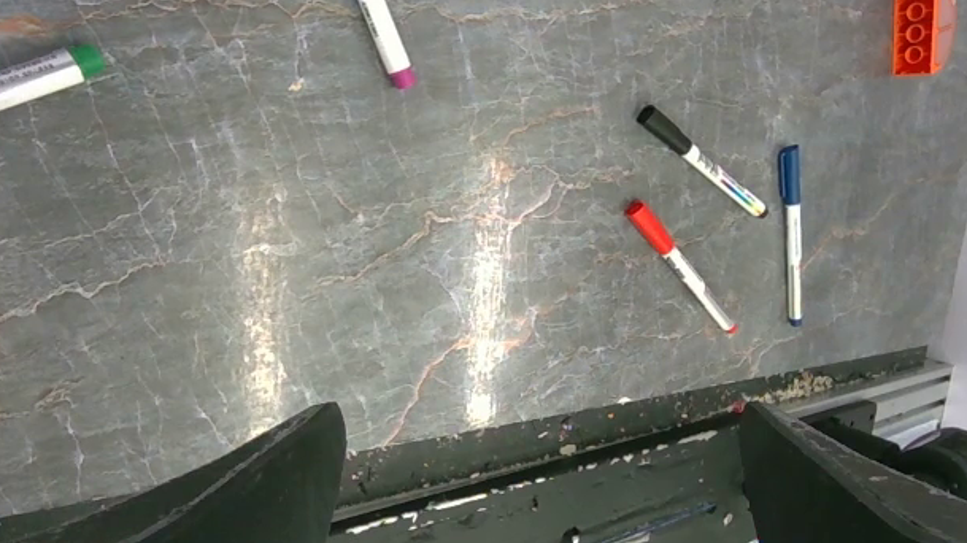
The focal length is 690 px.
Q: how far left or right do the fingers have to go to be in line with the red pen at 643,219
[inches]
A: Just about 2.3 in to the right.
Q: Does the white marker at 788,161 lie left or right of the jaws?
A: The white marker at 788,161? right.
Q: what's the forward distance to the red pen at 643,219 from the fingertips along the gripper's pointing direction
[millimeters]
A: Approximately 222 mm.
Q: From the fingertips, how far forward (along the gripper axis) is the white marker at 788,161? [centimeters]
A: It's 31.7 cm.
